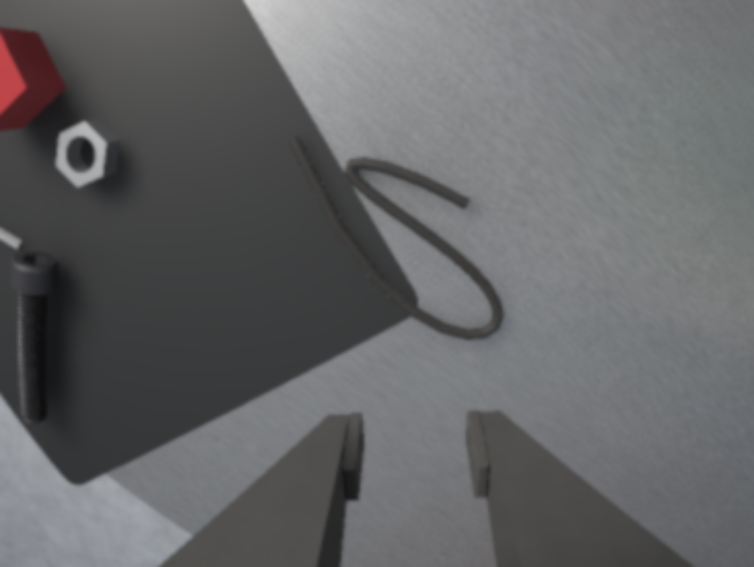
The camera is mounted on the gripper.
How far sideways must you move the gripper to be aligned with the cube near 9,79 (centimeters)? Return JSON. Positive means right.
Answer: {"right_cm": -21.2}
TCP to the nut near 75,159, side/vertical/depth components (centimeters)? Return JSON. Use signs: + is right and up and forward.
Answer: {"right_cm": -19.2, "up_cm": 2.8, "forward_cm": 20.3}
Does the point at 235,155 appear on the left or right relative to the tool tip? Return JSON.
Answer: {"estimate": "left"}
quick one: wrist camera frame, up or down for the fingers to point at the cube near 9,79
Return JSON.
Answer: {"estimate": "up"}
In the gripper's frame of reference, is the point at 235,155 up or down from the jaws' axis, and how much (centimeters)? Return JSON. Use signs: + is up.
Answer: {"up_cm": 2.4}
